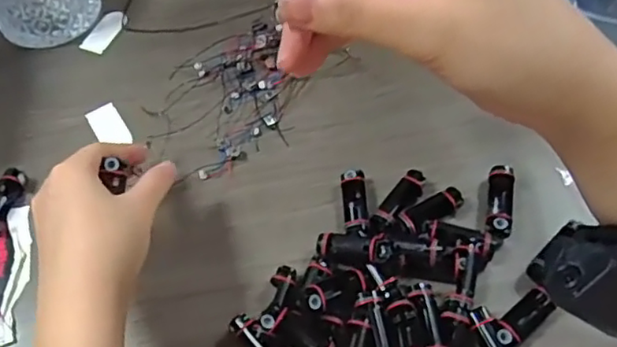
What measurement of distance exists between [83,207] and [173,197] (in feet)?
0.369

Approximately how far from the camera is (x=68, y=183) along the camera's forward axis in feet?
1.065

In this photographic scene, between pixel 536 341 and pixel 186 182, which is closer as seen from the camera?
pixel 536 341

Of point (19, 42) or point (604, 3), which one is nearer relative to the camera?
point (604, 3)

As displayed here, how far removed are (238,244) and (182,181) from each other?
0.068 m

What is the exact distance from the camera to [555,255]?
265 mm

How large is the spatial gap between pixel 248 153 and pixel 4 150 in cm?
19.4

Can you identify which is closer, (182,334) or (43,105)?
(182,334)

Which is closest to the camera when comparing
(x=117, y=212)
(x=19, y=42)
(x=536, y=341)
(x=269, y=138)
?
(x=117, y=212)

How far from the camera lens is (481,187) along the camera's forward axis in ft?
1.370

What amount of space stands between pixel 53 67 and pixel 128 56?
66mm

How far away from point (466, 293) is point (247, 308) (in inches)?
5.36

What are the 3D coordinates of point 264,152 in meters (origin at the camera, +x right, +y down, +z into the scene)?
(-0.033, -0.016, 0.450)

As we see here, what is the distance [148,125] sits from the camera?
46.3 centimetres

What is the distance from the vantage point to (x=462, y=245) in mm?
393

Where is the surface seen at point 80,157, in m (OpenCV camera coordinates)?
(-0.131, -0.009, 0.343)

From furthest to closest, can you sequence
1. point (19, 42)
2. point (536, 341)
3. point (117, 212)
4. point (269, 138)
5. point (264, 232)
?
point (19, 42), point (269, 138), point (264, 232), point (536, 341), point (117, 212)

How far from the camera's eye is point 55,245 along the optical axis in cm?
30.6

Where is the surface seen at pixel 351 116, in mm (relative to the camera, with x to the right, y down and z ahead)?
(32, -43, 452)

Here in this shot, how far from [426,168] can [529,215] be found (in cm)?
7.5

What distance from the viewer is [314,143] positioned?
1.474 feet

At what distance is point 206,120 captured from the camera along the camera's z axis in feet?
1.505

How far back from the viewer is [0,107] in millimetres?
488
